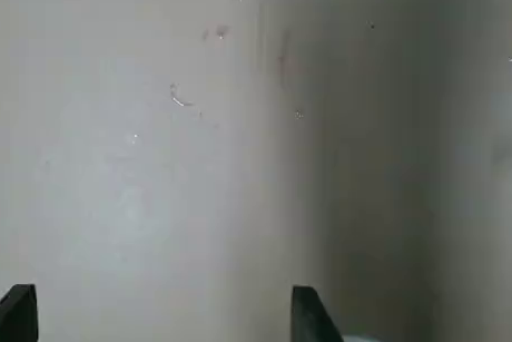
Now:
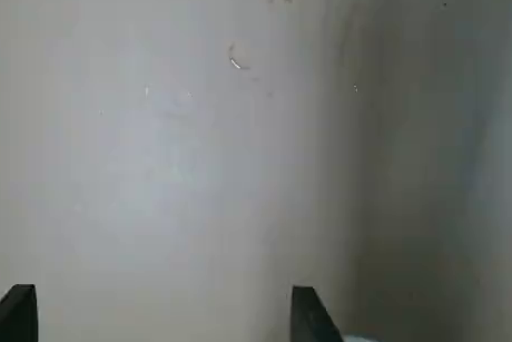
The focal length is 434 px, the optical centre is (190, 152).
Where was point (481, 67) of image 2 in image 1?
[414, 80]
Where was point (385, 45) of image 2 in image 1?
[321, 68]
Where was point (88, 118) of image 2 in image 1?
[37, 171]
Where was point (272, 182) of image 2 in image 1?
[229, 214]
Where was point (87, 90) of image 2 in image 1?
[33, 143]
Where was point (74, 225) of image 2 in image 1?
[35, 281]
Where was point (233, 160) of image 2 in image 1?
[188, 197]
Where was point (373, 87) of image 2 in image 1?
[315, 110]
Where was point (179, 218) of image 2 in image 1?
[142, 261]
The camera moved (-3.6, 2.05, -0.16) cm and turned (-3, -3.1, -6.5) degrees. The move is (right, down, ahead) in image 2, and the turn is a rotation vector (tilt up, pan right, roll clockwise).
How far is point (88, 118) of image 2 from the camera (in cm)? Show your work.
Match in image 1: (37, 171)
Lens distortion: small
Corrected for the turn = (37, 171) rotated by (3, 3.1, 6.5) degrees = (63, 132)
Shift in x = 63 - 88 = -25 px
Pixels from centre = 63 - 190 = -127 px
Depth = (focal length * move right - pixels from centre * move ahead) / shift = (434 * (-3.6) - (-127) * (-0.16)) / (-25) = (-1562.4 - 20.32) / (-25) = -1582.72 / (-25) = 63.3 cm
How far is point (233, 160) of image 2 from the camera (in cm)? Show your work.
Match in image 1: (188, 197)
Lens distortion: small
Corrected for the turn = (188, 197) rotated by (3, 3.1, 6.5) degrees = (208, 175)
Shift in x = 208 - 233 = -25 px
Pixels from centre = 208 - 190 = 18 px
Depth = (focal length * move right - pixels from centre * move ahead) / shift = (434 * (-3.6) - 18 * (-0.16)) / (-25) = (-1562.4 - (-2.88)) / (-25) = -1559.52 / (-25) = 62.4 cm
